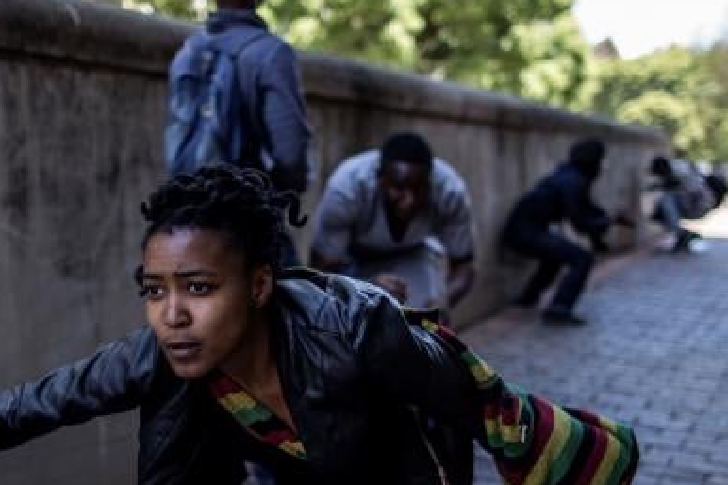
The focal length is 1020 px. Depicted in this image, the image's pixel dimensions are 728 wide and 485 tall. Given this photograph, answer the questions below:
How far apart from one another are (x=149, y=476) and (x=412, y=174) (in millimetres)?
2422

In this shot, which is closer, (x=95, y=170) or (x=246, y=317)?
(x=246, y=317)

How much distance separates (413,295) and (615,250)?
8928 millimetres

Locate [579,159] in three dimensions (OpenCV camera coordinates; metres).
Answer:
(1.89, -0.72, 9.00)

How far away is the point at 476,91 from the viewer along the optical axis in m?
8.18

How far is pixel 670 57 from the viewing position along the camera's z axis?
54.5m

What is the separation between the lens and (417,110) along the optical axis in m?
7.06

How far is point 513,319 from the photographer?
335 inches

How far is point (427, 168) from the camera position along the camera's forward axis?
14.6ft

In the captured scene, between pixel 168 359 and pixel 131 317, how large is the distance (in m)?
2.43

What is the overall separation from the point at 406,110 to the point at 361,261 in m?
2.47

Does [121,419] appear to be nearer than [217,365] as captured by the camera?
No

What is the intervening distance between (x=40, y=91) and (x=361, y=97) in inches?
105

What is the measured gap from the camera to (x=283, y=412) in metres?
2.19

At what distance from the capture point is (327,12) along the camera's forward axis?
22820mm

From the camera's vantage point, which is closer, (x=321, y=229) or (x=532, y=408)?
(x=532, y=408)

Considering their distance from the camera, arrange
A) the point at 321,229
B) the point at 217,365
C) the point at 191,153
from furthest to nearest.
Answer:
the point at 321,229, the point at 191,153, the point at 217,365

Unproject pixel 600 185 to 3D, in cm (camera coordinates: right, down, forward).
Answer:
(279, -66, 1213)

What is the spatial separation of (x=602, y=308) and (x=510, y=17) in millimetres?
16948

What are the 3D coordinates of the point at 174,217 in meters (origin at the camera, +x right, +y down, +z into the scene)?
(-0.38, -0.05, 2.05)

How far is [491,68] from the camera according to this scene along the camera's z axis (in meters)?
24.8

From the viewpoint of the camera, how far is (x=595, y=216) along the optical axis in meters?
9.10

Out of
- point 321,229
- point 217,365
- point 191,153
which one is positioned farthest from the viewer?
point 321,229
